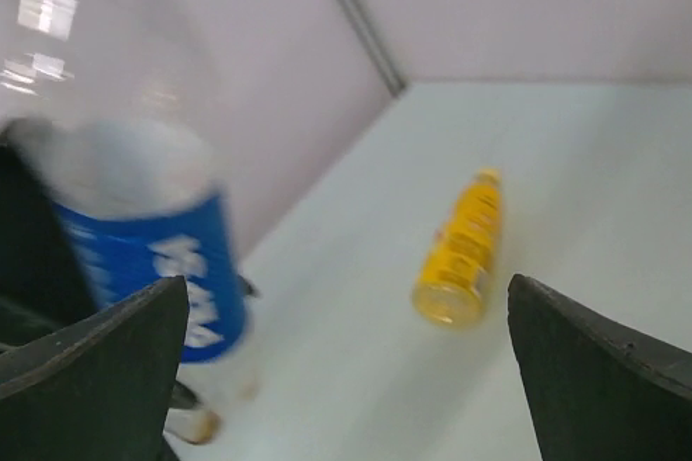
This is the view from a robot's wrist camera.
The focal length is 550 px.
From the camera's view, which side of the blue label seen at (124, 256), left or right, is farther from the gripper?
Left
If the robot turned its wrist camera as little as possible so that the blue label seen at (124, 256) ended up dead centre, would it turn left or right?
Left
To bring the bottle seen at (452, 286) within the gripper's grasp, should the gripper travel toward the camera image's left side?
No
